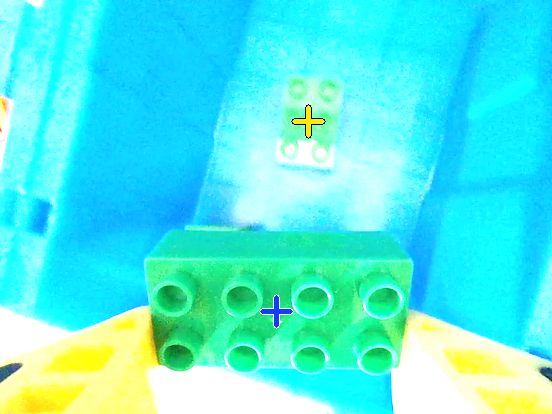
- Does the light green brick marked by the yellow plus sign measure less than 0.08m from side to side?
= yes
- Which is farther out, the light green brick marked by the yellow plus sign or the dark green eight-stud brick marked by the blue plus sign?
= light green brick
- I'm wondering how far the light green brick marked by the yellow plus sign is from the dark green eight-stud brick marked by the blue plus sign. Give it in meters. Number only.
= 0.126
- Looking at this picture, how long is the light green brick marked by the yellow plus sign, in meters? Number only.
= 0.049
